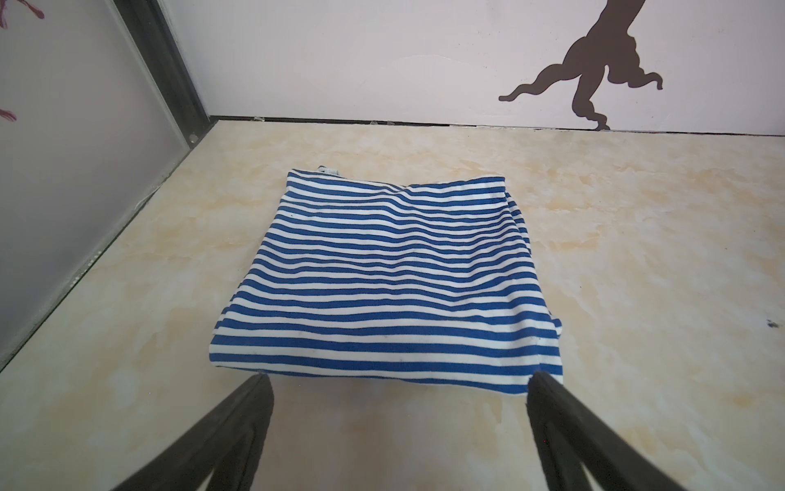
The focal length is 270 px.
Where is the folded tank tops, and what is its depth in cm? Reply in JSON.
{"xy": [383, 277], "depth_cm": 21.1}
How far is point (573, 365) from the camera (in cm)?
18.8
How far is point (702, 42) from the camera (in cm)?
38.8
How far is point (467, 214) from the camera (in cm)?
26.5
